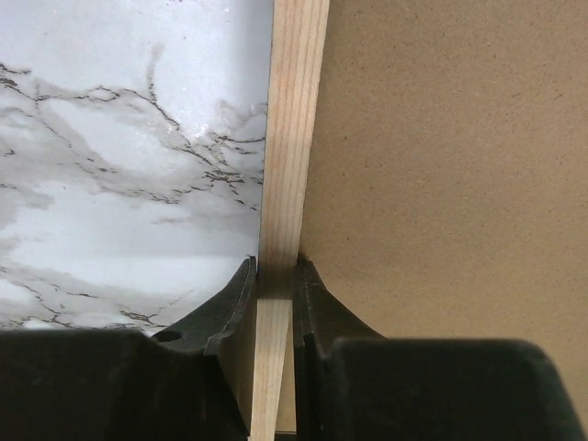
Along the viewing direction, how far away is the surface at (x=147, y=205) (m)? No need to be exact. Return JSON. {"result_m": 0.15}
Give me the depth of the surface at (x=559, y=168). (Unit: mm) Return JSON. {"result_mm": 137}
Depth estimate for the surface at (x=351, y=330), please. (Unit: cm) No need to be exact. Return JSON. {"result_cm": 8}
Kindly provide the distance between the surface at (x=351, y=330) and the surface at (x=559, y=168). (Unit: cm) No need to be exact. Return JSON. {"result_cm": 12}
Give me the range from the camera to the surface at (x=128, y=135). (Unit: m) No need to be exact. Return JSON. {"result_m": 0.13}
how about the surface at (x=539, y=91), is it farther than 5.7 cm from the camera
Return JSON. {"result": true}
